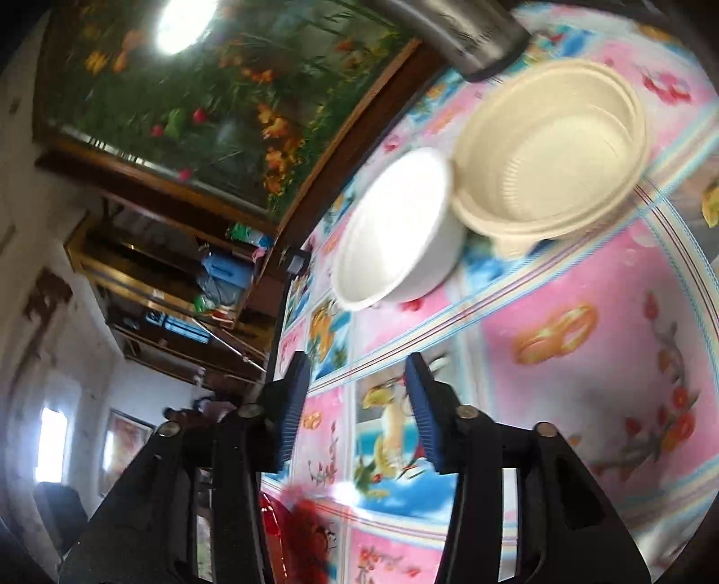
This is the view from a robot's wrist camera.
how far apart point (x=453, y=440) and the white bowl at (x=396, y=234)
Report lengths in m.
Answer:
Approx. 0.222 meters
What's the depth to the white bowl at (x=396, y=234) (m)?
Answer:
Approx. 0.266 meters
camera distance: point (x=130, y=227) less than point (x=147, y=388)?
Answer:
Yes
Quick one: depth of point (x=153, y=105) (m)?
Answer:
Approx. 0.826 meters
Could you estimate how far point (x=447, y=223) is from the camera (m)?
Answer:
Approx. 0.157 meters
What's the depth to point (x=453, y=440) (m)?
Answer:
Approx. 0.069 meters
What depth would a depth sensor at the camera report for point (x=191, y=453) (m)?
Answer:
Approx. 0.062 meters
From the camera, how far is point (x=312, y=176) (m)?
Answer:
Approx. 1.183 meters
